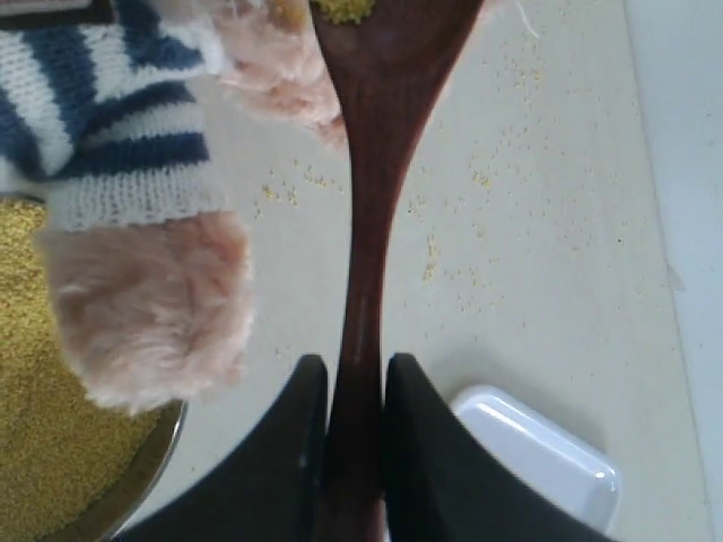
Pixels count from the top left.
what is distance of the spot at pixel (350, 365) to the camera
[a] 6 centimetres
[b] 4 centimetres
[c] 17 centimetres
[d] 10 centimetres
d
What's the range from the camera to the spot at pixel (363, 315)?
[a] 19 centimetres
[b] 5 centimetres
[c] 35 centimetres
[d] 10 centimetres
d
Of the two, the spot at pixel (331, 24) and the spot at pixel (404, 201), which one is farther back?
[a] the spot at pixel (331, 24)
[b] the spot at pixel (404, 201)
b
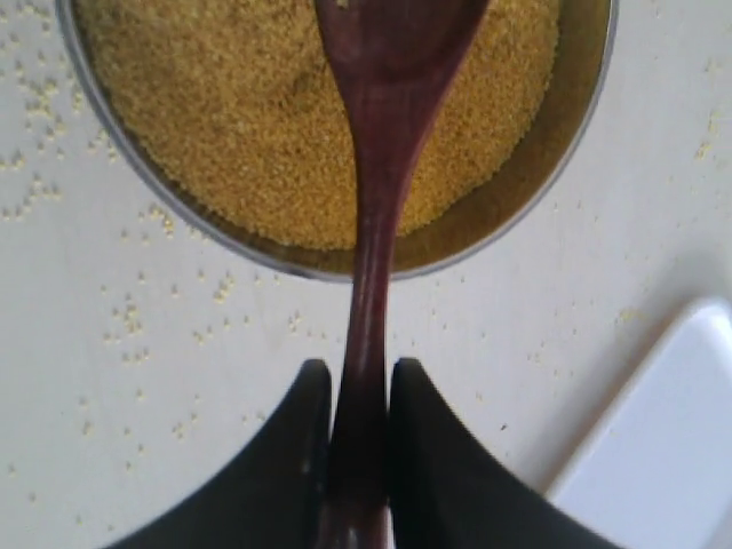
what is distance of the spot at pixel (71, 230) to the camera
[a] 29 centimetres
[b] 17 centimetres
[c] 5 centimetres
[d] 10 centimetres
b
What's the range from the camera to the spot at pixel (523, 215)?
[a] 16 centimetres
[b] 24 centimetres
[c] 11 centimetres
a
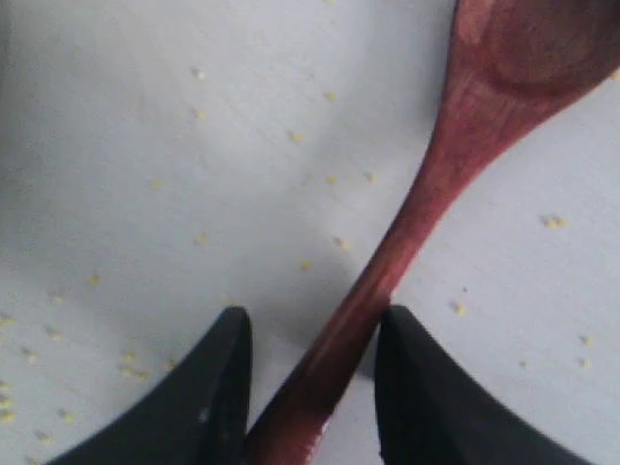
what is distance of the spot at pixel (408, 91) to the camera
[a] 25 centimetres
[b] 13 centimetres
b
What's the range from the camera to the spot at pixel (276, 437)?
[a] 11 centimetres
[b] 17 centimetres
a
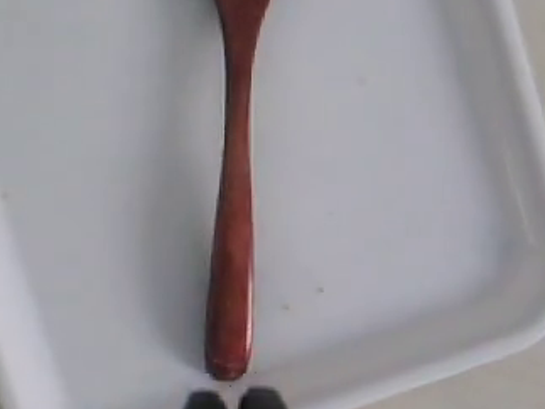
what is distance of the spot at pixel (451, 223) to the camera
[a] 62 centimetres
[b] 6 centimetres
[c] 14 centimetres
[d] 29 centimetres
d
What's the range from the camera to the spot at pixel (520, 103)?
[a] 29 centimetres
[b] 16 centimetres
a
